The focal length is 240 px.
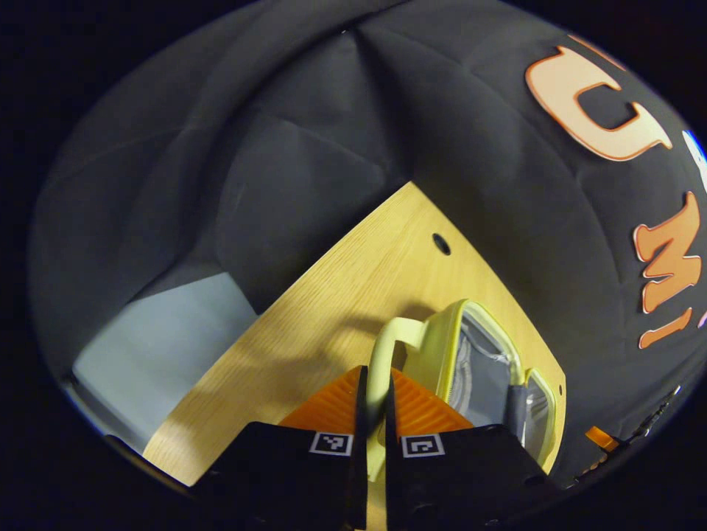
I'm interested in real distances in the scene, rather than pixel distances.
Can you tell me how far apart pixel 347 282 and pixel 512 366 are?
0.31 meters

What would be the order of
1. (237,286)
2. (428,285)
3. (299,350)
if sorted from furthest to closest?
(237,286)
(428,285)
(299,350)

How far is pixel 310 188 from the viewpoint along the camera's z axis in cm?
60.2

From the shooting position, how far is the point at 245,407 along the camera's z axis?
0.14 m

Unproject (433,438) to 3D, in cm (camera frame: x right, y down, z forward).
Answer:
(2.6, 7.0, 5.9)

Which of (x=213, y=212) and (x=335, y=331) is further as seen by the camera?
(x=213, y=212)

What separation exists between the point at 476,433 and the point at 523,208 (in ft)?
1.92

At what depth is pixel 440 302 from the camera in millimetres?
373

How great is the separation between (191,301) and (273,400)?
0.75m

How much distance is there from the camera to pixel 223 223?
61.8cm

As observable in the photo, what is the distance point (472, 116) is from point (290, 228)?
1.937 feet

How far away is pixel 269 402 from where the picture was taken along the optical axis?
5.97 inches

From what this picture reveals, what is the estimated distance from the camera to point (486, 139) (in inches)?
15.62

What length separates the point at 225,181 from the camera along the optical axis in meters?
0.52

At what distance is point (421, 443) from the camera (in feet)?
0.19

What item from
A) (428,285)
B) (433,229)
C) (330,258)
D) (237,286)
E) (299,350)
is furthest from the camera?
(237,286)

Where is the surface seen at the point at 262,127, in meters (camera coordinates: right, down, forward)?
(-0.230, -0.376, 0.449)

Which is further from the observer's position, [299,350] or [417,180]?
[417,180]

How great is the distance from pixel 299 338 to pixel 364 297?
10.5 cm

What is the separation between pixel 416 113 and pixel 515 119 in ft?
0.76

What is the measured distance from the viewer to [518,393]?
25.0cm

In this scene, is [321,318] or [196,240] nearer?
[321,318]

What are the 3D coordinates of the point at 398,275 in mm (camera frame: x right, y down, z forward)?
(66, 17, 343)
